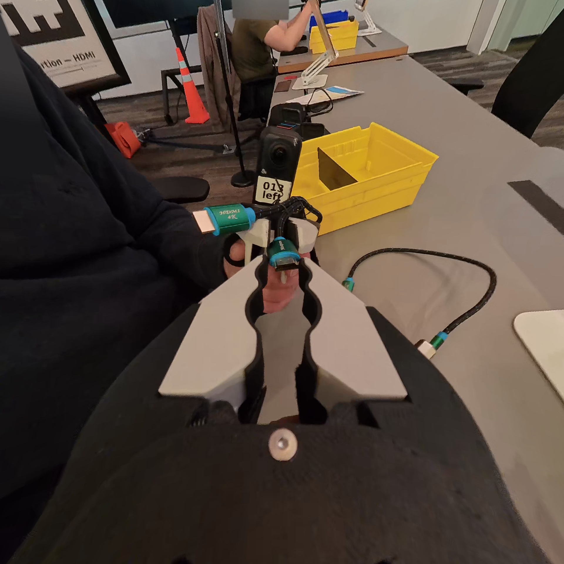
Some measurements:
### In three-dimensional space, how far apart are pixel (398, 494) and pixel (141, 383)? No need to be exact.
6 centimeters

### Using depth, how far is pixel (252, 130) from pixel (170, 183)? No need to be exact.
266 centimeters

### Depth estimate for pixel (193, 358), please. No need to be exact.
7 centimeters

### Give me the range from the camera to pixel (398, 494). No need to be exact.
4 centimeters

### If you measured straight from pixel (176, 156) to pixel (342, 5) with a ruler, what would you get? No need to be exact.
352 centimeters

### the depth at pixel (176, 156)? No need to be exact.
255 centimeters

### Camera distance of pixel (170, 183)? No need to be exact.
53 centimeters

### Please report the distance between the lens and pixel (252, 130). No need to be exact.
271 centimeters

